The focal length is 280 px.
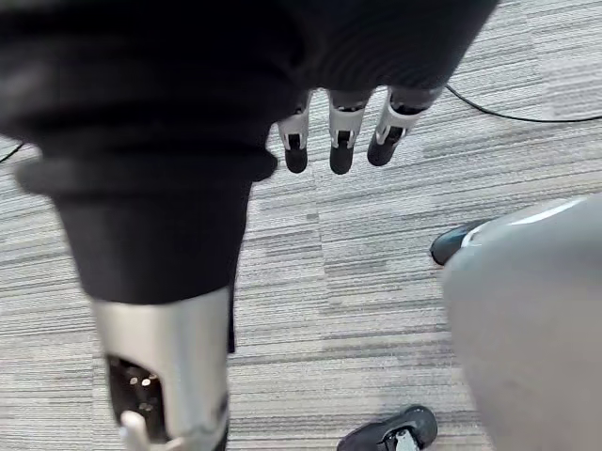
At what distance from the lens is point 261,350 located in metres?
0.617

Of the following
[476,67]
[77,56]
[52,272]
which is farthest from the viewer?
[52,272]

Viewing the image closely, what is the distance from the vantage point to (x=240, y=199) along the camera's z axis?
6.1 centimetres

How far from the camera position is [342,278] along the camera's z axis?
2.010ft

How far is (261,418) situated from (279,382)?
8.2 cm

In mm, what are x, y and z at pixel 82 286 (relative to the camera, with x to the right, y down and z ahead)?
(-58, 14, 78)

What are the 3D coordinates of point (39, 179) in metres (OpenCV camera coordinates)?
(-0.066, -0.015, 0.073)

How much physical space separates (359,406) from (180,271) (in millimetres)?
602

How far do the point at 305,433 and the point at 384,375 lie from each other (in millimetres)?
197

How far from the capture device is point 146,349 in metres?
0.083

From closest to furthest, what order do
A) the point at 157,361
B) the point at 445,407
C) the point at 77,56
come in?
the point at 77,56 → the point at 157,361 → the point at 445,407

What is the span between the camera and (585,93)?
1.866ft

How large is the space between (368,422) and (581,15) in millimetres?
993

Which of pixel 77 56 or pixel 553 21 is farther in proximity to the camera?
pixel 553 21

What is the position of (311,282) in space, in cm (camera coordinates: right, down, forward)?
(4.1, 10.1, 62.5)

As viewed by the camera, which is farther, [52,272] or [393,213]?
[52,272]

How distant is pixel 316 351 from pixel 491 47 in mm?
780

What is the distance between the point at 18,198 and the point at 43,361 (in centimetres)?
47.8

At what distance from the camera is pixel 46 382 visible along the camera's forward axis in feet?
2.284

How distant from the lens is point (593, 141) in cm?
55.0

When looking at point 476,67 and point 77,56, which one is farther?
point 476,67

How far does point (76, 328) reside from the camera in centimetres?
70.1

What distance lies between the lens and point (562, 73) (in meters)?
0.586
